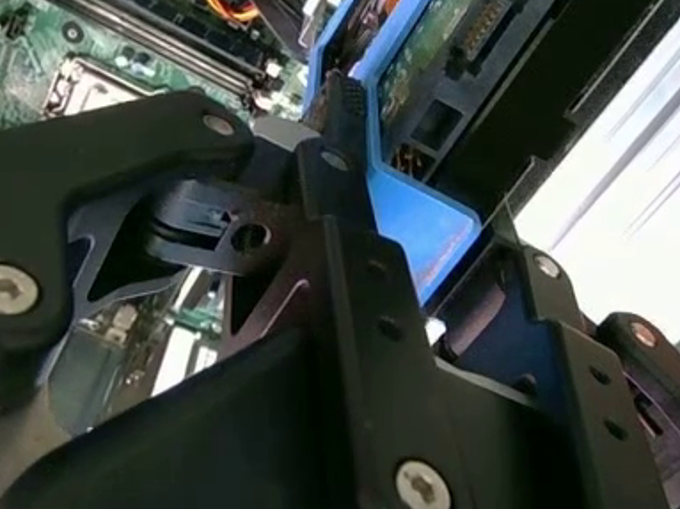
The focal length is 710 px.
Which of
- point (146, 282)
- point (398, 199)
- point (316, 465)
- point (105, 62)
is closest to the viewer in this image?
point (316, 465)

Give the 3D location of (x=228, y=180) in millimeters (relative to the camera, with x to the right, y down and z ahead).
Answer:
(-17, -12, 109)

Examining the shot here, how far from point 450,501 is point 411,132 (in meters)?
0.084

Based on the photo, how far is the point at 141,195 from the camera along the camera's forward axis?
9.7cm

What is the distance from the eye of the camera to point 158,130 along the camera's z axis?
0.333 feet

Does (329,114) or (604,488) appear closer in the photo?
(604,488)

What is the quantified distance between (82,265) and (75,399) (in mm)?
350

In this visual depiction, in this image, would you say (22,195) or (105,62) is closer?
(22,195)

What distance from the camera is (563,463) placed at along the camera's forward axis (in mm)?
84

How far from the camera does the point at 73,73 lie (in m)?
0.395

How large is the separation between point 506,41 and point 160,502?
0.327 feet

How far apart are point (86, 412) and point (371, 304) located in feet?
1.200

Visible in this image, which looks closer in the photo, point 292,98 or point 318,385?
point 318,385

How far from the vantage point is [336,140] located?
4.94 inches

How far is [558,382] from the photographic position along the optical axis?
95 millimetres

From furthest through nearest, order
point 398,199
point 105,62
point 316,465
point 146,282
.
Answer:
point 105,62
point 398,199
point 146,282
point 316,465

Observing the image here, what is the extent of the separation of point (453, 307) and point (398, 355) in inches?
2.15

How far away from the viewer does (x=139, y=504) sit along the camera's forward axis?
62 millimetres

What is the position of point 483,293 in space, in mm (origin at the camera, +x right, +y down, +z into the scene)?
(26, 7, 129)

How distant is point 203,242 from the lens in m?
0.112

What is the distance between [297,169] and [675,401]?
0.069 m

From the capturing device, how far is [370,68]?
0.157m

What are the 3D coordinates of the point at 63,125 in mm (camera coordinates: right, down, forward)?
(-37, -17, 93)
